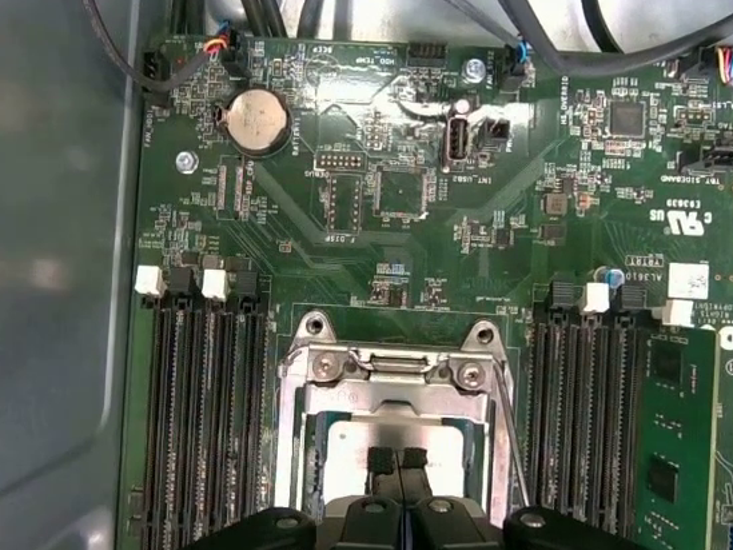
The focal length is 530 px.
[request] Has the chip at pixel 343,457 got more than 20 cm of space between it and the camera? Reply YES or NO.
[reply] NO
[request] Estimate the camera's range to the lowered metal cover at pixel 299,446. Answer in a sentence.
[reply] The distance from the camera to the lowered metal cover at pixel 299,446 is 17.3 cm.
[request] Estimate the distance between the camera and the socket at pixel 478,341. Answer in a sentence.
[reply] Looking through the camera, the socket at pixel 478,341 is about 17.4 cm away.
